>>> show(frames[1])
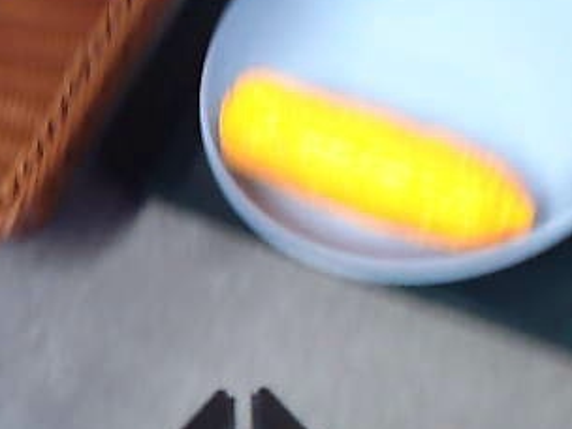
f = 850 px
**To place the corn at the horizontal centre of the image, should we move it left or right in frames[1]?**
left

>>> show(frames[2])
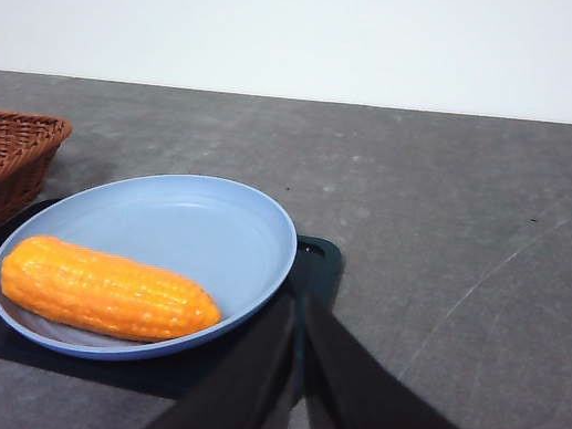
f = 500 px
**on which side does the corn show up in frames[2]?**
left

